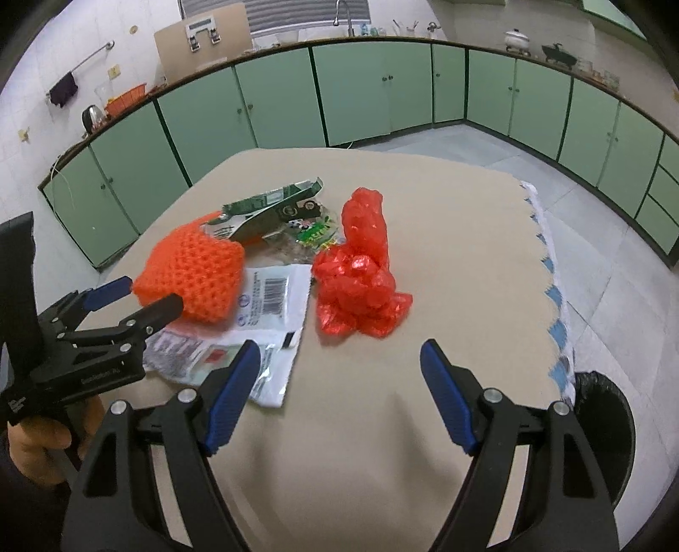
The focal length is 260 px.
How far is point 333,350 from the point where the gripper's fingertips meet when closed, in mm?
55

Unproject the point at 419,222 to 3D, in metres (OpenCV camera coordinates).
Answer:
(0.079, -0.058, 0.258)

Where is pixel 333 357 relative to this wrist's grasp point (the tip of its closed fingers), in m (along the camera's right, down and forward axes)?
(-0.007, 0.019, 0.049)

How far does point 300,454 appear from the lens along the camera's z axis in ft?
0.44

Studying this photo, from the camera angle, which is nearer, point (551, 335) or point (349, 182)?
point (551, 335)

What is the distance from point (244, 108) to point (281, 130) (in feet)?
0.89

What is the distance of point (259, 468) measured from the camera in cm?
12.9

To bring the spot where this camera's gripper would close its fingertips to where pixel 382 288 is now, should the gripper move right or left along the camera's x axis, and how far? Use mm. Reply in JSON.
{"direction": "right", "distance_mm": 26}

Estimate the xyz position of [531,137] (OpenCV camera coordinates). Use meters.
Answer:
(1.411, -1.053, 1.347)

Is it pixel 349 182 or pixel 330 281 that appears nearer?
pixel 330 281

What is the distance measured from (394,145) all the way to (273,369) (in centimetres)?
177.1

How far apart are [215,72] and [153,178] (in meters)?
0.67

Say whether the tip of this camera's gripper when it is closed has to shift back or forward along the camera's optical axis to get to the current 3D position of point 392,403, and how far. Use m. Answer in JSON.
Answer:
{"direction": "forward", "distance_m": 0.021}

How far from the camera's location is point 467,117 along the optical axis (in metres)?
1.80

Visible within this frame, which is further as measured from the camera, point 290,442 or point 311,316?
point 311,316

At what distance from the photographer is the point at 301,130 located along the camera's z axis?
4.458ft

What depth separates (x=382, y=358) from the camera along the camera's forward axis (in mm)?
172

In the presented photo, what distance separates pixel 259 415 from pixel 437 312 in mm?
149

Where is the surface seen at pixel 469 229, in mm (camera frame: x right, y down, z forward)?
(130, -50, 242)

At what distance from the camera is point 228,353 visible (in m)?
0.18

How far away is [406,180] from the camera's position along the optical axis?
315 mm

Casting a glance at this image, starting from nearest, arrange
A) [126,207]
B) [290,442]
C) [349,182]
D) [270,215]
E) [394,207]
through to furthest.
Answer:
[290,442]
[270,215]
[394,207]
[349,182]
[126,207]

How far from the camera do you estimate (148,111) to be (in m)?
0.83

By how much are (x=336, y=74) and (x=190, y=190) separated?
4.305 feet

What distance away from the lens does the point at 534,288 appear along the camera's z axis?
0.18m

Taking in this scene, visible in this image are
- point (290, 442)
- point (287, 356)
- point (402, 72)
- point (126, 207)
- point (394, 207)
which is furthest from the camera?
point (402, 72)

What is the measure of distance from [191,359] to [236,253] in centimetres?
9.3
